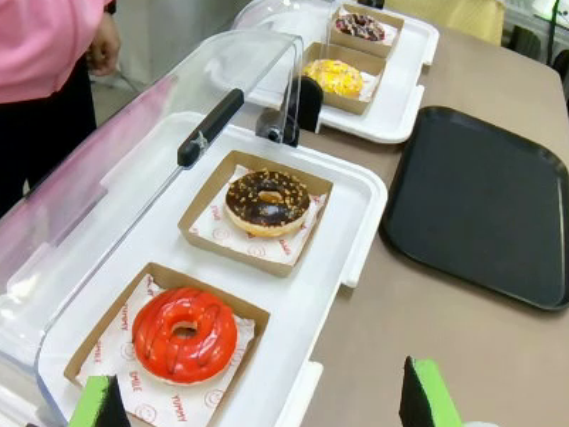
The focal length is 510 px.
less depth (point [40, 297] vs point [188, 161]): point [40, 297]
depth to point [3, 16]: 0.584m
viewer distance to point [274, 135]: 0.643m
